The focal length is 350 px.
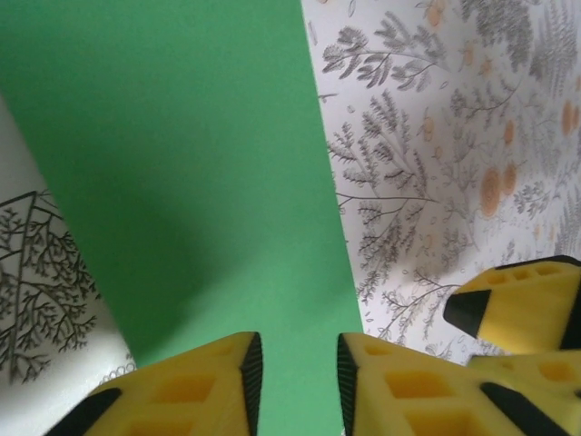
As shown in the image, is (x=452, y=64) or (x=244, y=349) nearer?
(x=244, y=349)

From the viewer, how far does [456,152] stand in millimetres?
229

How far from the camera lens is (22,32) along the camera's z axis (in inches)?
3.25

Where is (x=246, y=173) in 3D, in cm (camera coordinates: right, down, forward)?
(-1.6, -1.6, 12.3)

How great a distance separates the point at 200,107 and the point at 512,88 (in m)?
0.28

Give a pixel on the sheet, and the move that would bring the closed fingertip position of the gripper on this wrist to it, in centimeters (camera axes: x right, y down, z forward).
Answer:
(182,182), offset (-3.7, -4.6, 1.7)

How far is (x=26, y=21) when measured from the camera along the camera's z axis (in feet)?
0.27

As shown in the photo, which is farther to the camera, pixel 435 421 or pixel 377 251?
pixel 377 251

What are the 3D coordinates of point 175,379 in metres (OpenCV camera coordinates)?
(-0.024, 0.032, 0.071)

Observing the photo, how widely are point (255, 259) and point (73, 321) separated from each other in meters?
0.06

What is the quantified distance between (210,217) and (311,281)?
2.12 inches

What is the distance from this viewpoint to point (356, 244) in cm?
17.1

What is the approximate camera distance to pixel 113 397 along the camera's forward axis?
0.204 ft

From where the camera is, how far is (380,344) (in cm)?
8.1

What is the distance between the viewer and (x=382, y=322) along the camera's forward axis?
0.633 ft

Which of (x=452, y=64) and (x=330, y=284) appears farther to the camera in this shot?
(x=452, y=64)

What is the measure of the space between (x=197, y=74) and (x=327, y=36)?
6.4cm

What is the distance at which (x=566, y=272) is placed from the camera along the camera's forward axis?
0.17 meters
